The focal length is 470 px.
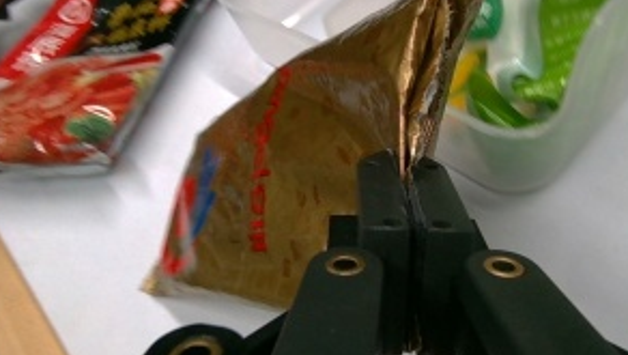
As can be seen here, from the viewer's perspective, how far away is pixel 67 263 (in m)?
0.261

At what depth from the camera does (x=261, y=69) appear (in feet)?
1.027

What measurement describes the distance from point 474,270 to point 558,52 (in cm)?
12.7

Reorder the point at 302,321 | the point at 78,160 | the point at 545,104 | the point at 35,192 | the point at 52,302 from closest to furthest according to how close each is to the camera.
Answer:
1. the point at 302,321
2. the point at 545,104
3. the point at 52,302
4. the point at 78,160
5. the point at 35,192

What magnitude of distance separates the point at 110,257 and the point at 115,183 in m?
0.053

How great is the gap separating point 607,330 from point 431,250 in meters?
0.123

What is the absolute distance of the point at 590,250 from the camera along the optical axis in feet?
0.574

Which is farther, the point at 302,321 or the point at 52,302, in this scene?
the point at 52,302

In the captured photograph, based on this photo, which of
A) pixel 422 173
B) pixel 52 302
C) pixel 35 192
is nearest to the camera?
pixel 422 173

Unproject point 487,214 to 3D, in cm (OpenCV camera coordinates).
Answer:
(7.6, 1.6, 19.9)

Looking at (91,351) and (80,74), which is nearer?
(91,351)

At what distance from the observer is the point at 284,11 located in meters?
0.327

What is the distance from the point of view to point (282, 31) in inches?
9.52

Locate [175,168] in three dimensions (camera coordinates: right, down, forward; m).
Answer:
(-0.080, -0.005, 0.280)

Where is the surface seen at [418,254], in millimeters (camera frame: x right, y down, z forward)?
(19, 14, 82)

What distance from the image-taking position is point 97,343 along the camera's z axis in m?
0.223

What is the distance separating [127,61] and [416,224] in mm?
284

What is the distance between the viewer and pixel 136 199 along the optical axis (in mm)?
274

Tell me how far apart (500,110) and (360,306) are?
0.415 ft

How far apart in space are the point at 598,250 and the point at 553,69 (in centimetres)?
7.4

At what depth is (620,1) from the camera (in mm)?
126

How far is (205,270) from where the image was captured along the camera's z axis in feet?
0.598

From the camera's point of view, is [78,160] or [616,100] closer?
[616,100]
